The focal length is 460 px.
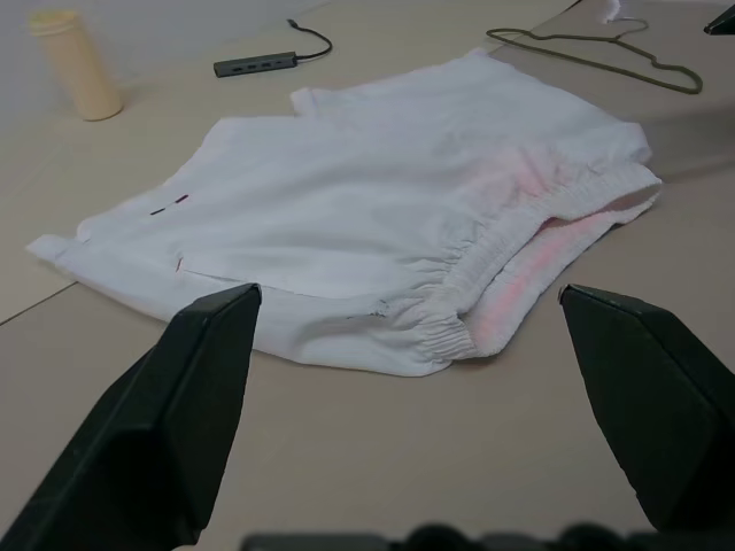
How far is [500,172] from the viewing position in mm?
367

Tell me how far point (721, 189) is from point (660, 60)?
0.27 m

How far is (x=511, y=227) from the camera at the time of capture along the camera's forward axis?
1.052ft

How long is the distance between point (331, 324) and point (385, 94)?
35.0cm

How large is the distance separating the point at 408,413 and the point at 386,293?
7.9cm

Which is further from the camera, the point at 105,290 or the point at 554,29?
the point at 554,29

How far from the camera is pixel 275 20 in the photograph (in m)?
0.77

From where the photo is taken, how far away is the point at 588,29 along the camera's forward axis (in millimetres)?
613

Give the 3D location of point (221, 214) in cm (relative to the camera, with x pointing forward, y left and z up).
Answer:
(37.9, 12.0, 5.2)

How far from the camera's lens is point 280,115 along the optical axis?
524 mm

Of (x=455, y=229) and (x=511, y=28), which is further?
(x=511, y=28)

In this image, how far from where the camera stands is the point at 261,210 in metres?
0.37

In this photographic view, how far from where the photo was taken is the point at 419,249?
12.55 inches

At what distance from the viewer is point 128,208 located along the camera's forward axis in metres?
0.41

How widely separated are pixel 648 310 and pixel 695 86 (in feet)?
1.72

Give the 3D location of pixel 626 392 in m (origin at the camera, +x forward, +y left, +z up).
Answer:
(0.079, -0.046, -0.020)

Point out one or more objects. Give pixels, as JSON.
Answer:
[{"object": "wire hanger", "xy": [597, 52]}]

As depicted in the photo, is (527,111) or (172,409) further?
(527,111)
